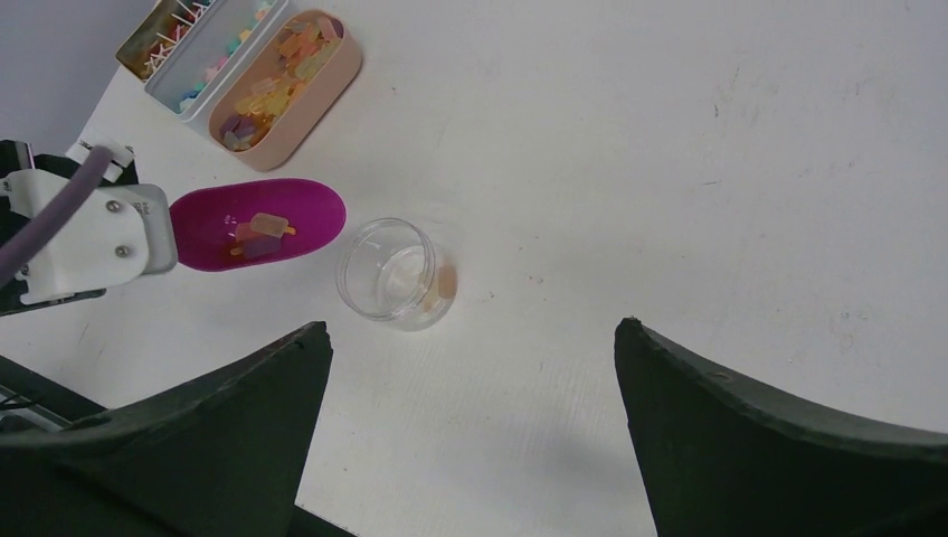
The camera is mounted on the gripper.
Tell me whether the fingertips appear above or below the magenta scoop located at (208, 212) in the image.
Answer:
below
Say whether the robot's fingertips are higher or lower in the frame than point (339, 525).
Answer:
higher
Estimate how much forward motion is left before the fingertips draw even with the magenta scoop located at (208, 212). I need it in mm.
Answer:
170 mm
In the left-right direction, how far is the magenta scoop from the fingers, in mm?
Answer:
left by 189 mm
